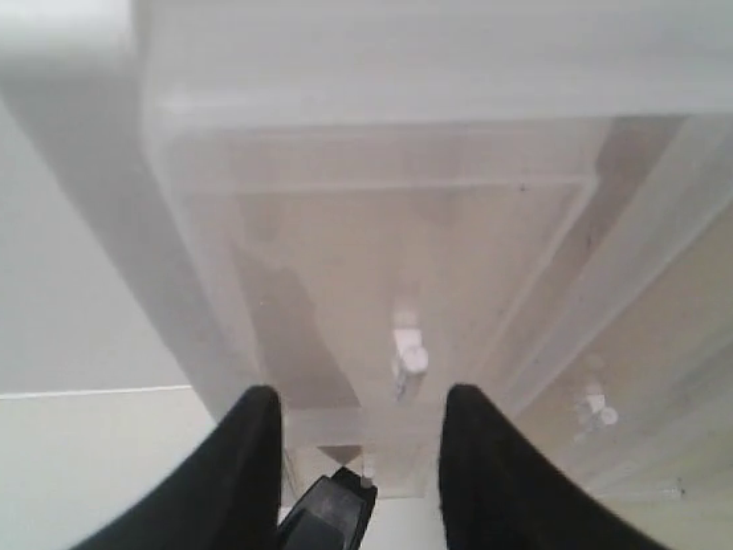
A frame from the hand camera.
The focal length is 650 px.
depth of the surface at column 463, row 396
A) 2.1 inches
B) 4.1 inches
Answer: B
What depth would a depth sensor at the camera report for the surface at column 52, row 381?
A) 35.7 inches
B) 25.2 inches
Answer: A
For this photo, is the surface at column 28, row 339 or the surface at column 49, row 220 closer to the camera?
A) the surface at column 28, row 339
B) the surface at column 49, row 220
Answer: B
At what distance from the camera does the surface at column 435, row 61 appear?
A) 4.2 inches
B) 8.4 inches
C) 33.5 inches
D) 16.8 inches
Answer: A
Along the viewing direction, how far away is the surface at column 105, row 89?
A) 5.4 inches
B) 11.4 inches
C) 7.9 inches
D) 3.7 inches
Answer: D
